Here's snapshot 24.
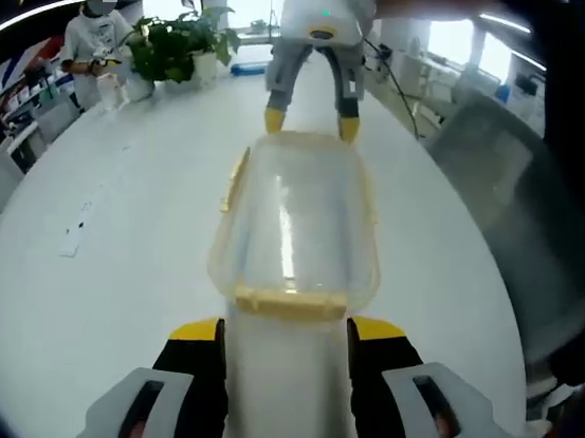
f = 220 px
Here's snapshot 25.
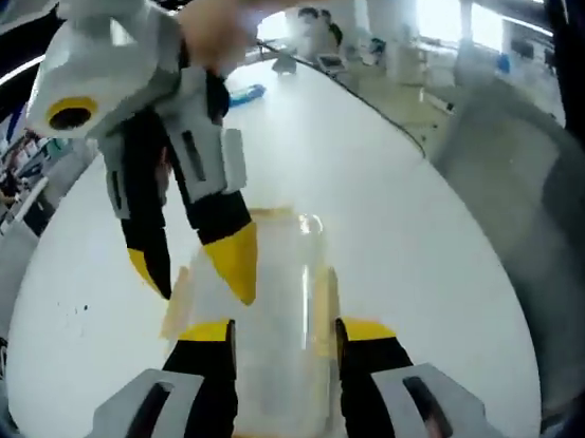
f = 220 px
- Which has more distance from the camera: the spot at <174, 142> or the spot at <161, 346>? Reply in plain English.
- Comparing the spot at <161, 346> with the spot at <174, 142>, the object at greater depth is the spot at <161, 346>.
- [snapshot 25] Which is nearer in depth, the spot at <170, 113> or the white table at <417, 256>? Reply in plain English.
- Checking the spot at <170, 113> against the white table at <417, 256>, the one with less depth is the spot at <170, 113>.
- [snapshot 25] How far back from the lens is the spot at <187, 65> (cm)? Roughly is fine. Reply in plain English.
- Measured from the camera, the spot at <187, 65> is 8cm away.
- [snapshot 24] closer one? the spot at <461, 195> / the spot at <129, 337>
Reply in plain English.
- Comparing the spot at <461, 195> with the spot at <129, 337>, the nearer to the camera is the spot at <129, 337>.
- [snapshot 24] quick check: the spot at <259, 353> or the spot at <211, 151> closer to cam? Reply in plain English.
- Between the spot at <259, 353> and the spot at <211, 151>, the one closer to the camera is the spot at <259, 353>.
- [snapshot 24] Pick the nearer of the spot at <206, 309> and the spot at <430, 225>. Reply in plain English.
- The spot at <206, 309> and the spot at <430, 225> differ in depth, and the closer of them is the spot at <206, 309>.
